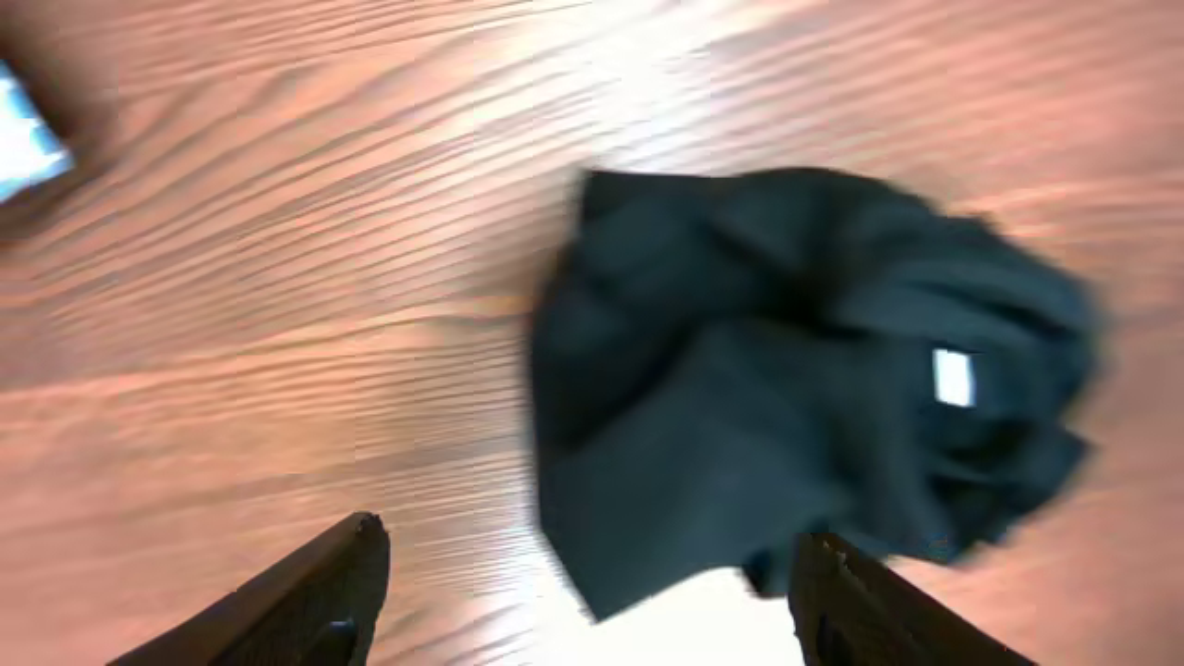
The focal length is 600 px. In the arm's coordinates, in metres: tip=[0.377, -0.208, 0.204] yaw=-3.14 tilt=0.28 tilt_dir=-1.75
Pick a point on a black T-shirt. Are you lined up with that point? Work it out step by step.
Black T-shirt: at (796, 370)
Where the gripper would land: (570, 332)
Gap right in the image ≈ 0.088 m
Gap up in the image ≈ -0.005 m
Image right, in the arm's axes = (cos(yaw), sin(yaw)) = (cos(-3.14), sin(-3.14)) = (-1.000, -0.002)
Image up, in the arm's axes = (-sin(yaw), cos(yaw)) = (0.002, -1.000)
Move = gap right × image right + gap up × image up = 0.088 × (-1.000, -0.002) + (-0.005) × (0.002, -1.000) = (-0.088, 0.005) m
New position = tip + move = (0.377, -0.208) + (-0.088, 0.005) = (0.289, -0.203) m
Length of the move = √((-0.088)² + 0.005²) = 0.088 m
Lined up (within 0.02 m)? 0.088 ≥ 0.02, so no
